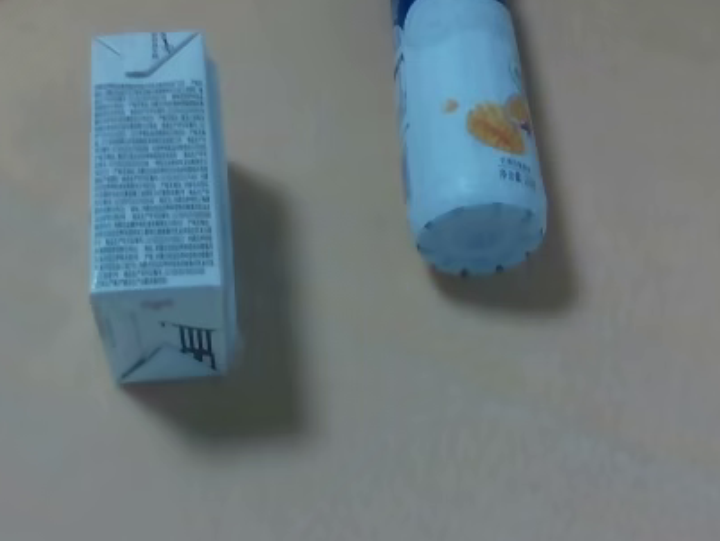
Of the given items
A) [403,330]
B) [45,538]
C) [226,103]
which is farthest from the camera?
[226,103]

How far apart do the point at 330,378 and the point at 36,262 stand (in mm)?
122

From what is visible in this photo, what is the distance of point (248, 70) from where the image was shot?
475 millimetres

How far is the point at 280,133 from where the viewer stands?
45.7cm

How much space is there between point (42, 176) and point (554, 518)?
0.780 feet

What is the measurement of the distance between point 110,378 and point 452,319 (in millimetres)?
130

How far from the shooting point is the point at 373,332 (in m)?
0.407

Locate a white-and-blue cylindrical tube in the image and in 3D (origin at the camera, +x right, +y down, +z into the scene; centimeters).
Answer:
(468, 79), at (4.0, -7.1, 40.9)

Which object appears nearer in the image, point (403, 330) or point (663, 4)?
point (403, 330)

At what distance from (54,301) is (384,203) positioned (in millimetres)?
137

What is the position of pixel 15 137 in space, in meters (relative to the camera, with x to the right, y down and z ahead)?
(-0.143, -0.055, 0.441)

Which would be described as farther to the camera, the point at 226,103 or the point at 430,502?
the point at 226,103

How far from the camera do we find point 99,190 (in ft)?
1.133

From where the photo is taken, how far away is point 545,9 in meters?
0.510

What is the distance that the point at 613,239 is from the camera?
44.0 cm

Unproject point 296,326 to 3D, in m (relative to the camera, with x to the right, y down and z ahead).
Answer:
(-0.024, 0.021, 0.405)

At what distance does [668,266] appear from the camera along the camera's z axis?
0.434 m

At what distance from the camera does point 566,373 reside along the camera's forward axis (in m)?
0.403
